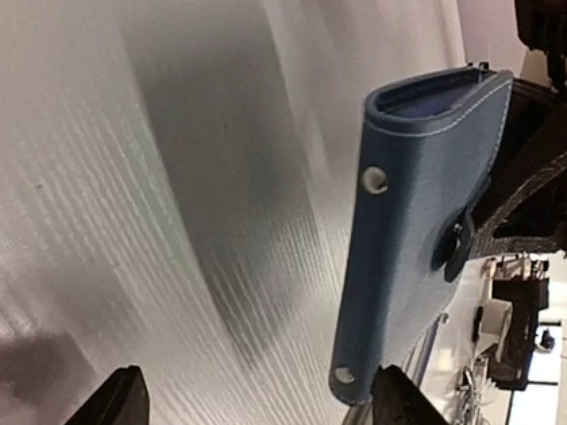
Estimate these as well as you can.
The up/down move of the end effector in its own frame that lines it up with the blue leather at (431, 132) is 5.0 centimetres up.
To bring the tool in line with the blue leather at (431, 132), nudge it right.
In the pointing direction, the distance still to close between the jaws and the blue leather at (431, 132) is 3.1 centimetres.
